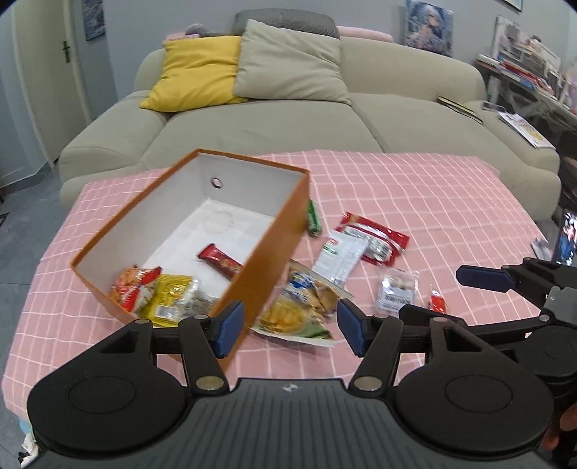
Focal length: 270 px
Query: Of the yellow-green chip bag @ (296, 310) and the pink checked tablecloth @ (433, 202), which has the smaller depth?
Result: The yellow-green chip bag.
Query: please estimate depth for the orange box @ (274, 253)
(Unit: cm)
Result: 32.9cm.
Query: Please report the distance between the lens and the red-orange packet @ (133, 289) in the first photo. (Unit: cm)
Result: 30.1cm.
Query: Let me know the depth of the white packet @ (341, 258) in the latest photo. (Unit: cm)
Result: 39.3cm.
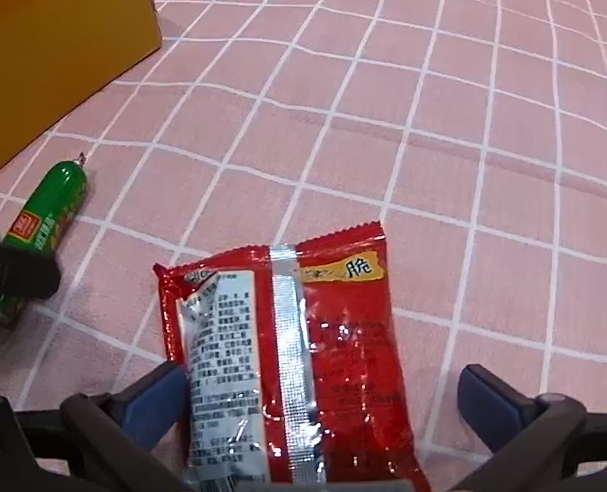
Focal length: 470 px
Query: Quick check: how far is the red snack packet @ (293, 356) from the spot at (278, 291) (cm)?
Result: 2.1cm.
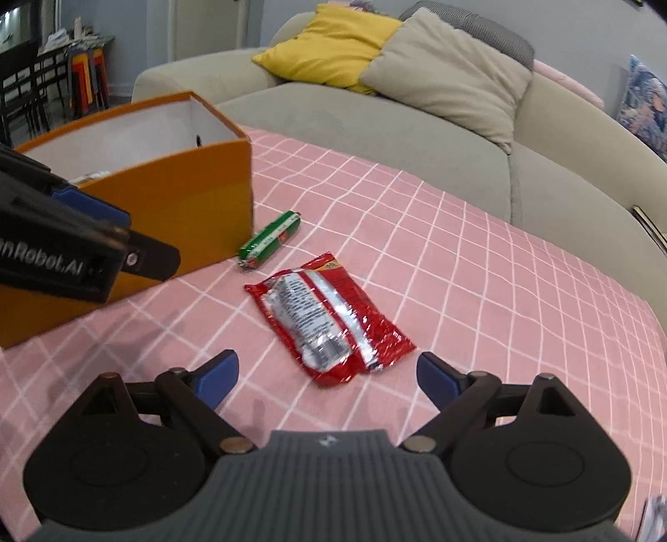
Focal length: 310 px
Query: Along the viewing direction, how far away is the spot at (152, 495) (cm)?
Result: 3.7cm.
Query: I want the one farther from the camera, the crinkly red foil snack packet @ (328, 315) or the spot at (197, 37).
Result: The spot at (197, 37).
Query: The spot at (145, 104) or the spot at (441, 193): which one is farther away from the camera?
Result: The spot at (441, 193).
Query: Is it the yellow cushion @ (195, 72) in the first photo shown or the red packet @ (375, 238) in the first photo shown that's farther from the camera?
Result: The yellow cushion.
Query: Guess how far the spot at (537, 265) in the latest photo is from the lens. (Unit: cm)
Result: 34.9cm.
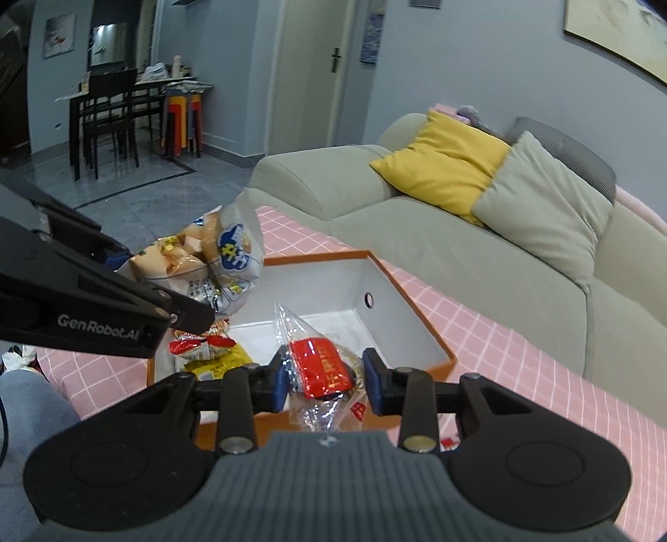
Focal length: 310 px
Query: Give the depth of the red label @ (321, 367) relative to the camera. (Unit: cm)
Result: 11.8cm.
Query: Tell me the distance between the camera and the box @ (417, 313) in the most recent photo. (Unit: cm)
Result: 35.7cm.
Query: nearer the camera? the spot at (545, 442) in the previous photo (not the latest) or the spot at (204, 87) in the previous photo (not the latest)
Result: The spot at (545, 442) in the previous photo (not the latest).
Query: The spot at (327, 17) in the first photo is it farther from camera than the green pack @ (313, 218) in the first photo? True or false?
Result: True.
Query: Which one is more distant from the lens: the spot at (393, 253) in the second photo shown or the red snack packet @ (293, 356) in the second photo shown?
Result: The spot at (393, 253) in the second photo shown.
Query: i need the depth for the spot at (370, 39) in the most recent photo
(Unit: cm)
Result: 206.5cm.
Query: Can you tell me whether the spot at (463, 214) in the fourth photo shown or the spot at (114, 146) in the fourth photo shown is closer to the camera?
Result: The spot at (463, 214) in the fourth photo shown.
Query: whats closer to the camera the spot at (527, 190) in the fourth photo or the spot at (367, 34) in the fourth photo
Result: The spot at (527, 190) in the fourth photo.
